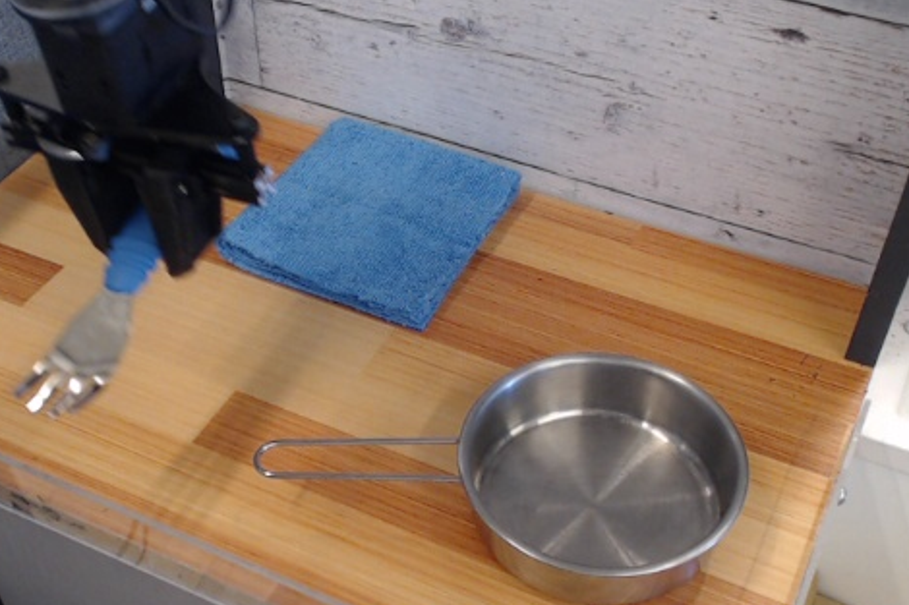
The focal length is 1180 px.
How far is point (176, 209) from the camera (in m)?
0.391
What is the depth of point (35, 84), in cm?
39.3
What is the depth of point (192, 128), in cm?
37.2
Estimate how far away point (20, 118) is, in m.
0.408
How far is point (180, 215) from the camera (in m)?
0.392
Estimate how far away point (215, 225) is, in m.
0.427
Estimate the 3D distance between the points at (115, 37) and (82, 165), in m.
0.060
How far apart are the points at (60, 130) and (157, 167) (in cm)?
4.2
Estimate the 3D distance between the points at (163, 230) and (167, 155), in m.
0.029
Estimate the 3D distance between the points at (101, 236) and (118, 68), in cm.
8.1
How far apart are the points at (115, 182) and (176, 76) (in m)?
0.051
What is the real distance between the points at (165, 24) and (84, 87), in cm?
3.3
